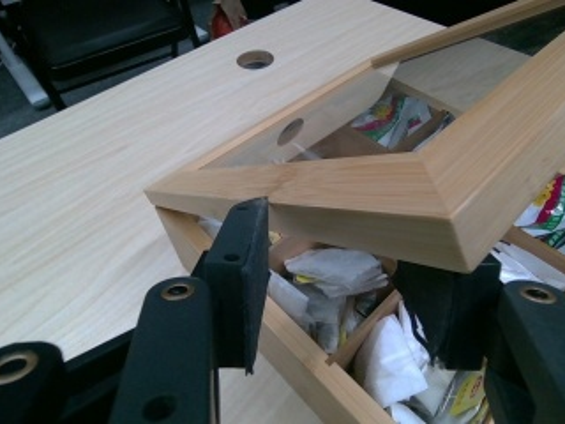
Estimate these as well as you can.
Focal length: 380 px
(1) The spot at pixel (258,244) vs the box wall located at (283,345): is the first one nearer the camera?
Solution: yes
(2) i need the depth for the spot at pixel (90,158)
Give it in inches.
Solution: Its depth is about 16.0 in.
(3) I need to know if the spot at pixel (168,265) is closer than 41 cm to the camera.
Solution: yes
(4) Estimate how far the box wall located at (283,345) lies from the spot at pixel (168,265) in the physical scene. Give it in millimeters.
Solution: Around 152 mm.
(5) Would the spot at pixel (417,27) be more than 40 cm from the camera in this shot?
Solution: yes
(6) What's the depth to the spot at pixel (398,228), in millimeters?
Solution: Roughly 75 mm.
